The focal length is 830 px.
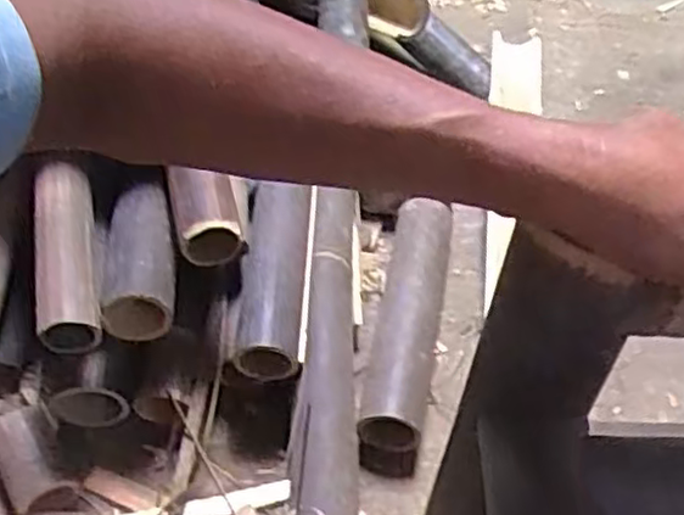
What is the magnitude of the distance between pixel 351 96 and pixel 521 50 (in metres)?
0.83

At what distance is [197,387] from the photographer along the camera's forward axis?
818 millimetres

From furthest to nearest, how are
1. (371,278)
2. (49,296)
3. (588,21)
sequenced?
(588,21)
(371,278)
(49,296)

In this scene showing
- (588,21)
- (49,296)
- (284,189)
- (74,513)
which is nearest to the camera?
(49,296)

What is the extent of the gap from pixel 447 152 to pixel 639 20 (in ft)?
3.72

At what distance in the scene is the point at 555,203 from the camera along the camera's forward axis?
342 millimetres

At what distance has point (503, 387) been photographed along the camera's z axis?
489 mm

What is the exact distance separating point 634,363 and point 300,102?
0.72 m

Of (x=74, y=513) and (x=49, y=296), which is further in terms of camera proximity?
(x=74, y=513)

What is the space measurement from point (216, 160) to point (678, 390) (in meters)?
0.72

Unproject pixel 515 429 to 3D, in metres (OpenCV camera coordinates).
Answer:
(0.101, 0.100, 0.482)

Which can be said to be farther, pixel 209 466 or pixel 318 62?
pixel 209 466

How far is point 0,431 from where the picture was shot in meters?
0.77

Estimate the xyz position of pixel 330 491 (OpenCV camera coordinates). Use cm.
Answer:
(-1.0, 20.6, 73.4)

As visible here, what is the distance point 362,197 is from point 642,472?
22.19 inches

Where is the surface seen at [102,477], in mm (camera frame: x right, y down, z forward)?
(-224, 207, 782)

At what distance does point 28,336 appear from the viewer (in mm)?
847

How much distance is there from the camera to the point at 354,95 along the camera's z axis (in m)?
0.34

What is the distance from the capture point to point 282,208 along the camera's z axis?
0.89m

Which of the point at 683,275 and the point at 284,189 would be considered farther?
the point at 284,189

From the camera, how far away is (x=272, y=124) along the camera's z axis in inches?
14.02

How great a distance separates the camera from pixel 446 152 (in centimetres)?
33.7

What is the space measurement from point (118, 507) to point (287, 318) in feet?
0.77
